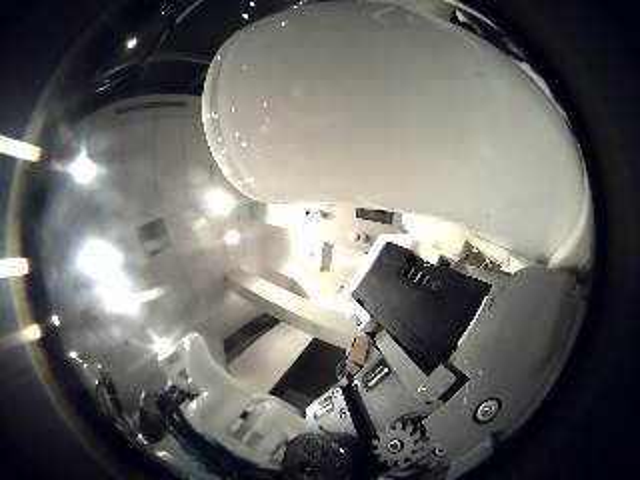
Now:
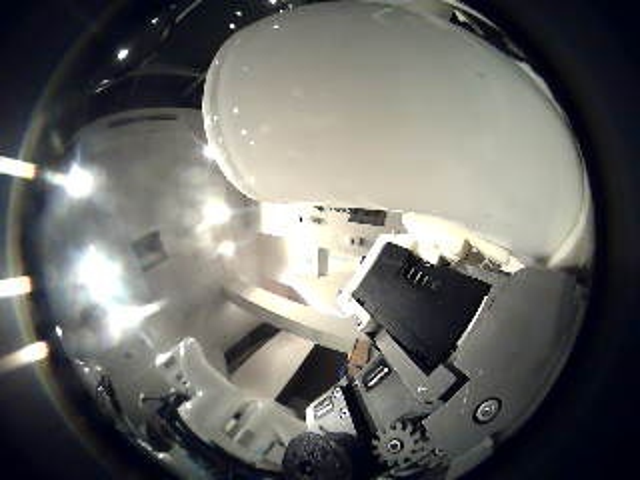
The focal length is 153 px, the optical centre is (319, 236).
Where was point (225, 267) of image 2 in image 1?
[228, 256]
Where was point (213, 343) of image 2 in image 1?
[212, 331]
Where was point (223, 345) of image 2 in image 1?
[222, 333]
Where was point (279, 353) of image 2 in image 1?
[278, 343]
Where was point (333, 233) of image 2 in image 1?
[336, 227]
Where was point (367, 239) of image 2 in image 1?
[370, 235]
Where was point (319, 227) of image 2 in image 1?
[323, 221]
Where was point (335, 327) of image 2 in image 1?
[335, 322]
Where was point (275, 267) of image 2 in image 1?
[278, 258]
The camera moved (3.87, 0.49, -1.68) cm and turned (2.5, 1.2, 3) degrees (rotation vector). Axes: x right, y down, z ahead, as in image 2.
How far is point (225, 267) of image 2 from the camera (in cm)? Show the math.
Same point in image 1: (228, 256)
Lens distortion: too large to triangulate
Depth ≈ 324.2 cm
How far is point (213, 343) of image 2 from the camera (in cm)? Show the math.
Same point in image 1: (212, 331)
Lens distortion: too large to triangulate
Depth ≈ 283.9 cm
